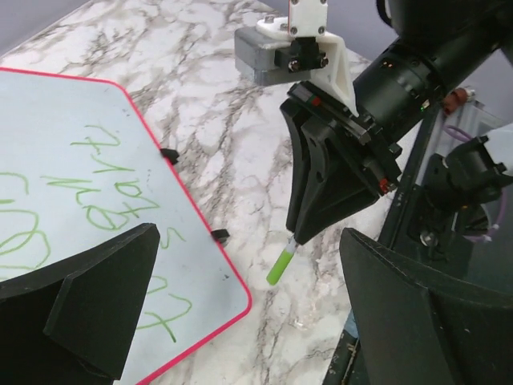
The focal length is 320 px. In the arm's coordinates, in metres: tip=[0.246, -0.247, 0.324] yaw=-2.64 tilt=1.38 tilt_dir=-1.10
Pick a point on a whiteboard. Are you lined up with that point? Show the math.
Whiteboard: at (86, 176)
Going straight down, the gripper lands at: (218, 314)
Offset right in the image ≈ -0.169 m
Offset up in the image ≈ 0.147 m
Image right, in the arm's axes = (cos(yaw), sin(yaw)) = (cos(-2.64), sin(-2.64)) = (-0.877, -0.481)
Image up, in the arm's axes = (-sin(yaw), cos(yaw)) = (0.481, -0.877)
Move = offset right * image right + offset up * image up = -0.169 * (-0.877, -0.481) + 0.147 * (0.481, -0.877) = (0.219, -0.048) m
Target = tip + move = (0.246, -0.247) + (0.219, -0.048) = (0.465, -0.295) m
Length of the move = sqrt(0.219^2 + (-0.048)^2) = 0.224 m
Lined up (within 0.02 m)? 0.224 >= 0.02, so no
